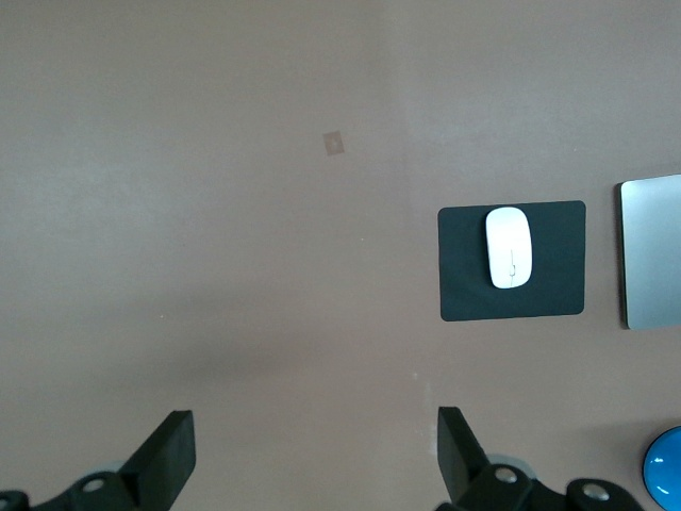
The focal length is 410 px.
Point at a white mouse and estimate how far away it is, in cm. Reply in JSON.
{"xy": [509, 242], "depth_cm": 56.2}
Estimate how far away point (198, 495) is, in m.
0.622
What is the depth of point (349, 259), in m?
0.576
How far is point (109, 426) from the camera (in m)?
0.611
